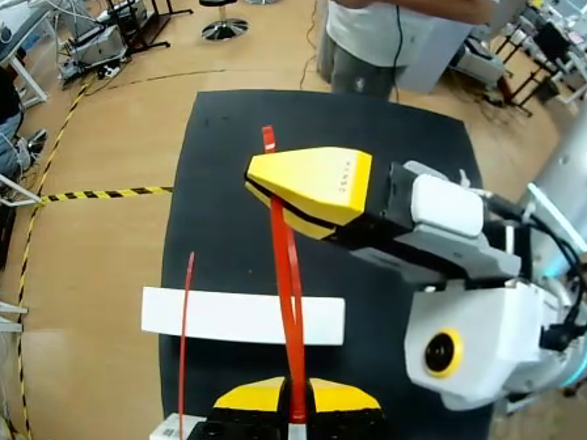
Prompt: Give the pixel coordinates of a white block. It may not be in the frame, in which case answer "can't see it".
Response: [243, 317]

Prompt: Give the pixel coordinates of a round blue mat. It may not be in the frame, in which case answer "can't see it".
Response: can't see it

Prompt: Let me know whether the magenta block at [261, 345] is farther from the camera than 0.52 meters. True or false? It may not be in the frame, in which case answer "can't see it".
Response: can't see it

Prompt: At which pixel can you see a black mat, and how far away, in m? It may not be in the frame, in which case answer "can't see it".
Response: [400, 135], 0.58 meters

